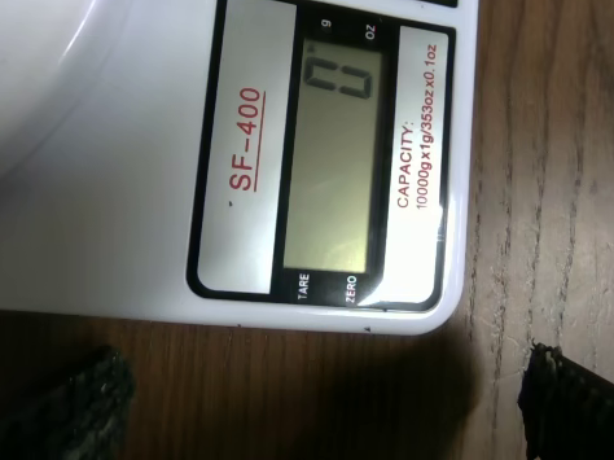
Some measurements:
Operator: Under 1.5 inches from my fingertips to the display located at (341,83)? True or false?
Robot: False
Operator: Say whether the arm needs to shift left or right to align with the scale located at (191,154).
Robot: Left
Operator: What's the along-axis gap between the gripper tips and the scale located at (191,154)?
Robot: 0.6 inches
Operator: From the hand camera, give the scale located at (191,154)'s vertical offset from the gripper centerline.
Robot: Up by 1.8 inches
